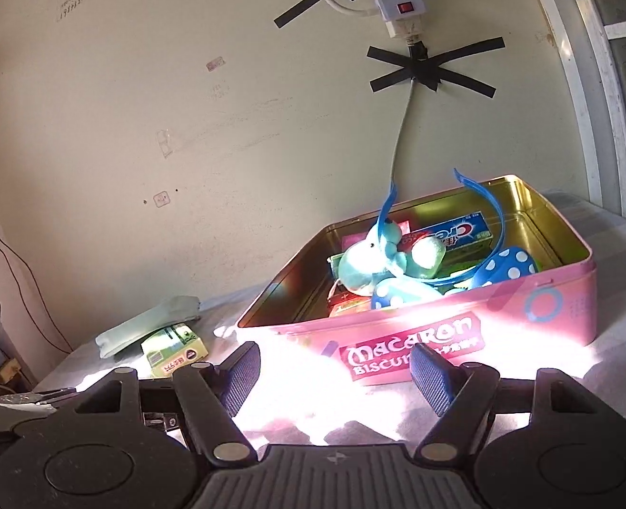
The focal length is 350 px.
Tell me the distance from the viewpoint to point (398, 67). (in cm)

About 47.1 cm.

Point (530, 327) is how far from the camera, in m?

Somewhere near 0.204 m.

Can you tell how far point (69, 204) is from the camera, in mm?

I'd estimate 634 mm.

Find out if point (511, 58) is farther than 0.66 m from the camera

No

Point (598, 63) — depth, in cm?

Estimated at 35.6 cm.

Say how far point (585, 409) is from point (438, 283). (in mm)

Just about 231 mm.

